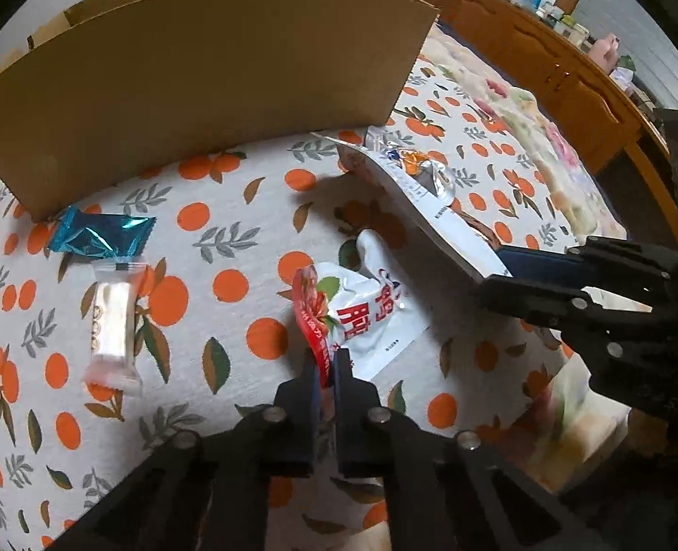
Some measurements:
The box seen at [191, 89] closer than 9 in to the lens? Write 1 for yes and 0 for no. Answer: 1
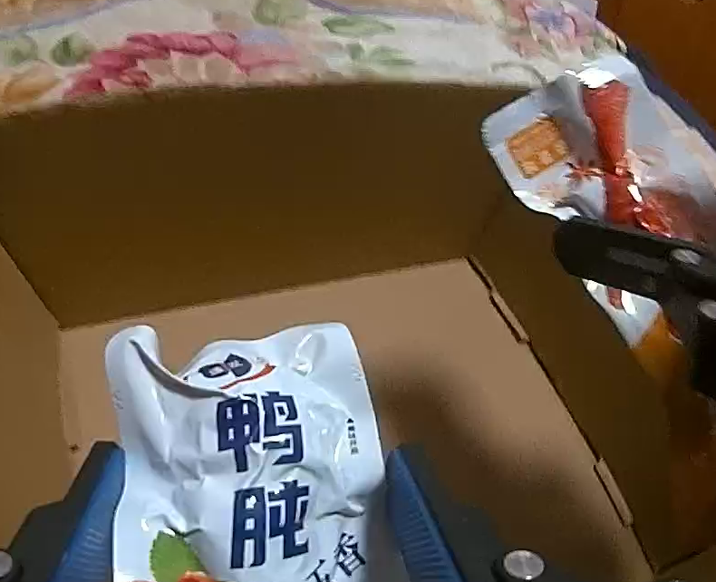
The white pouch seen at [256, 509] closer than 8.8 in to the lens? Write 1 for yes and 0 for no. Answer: 1
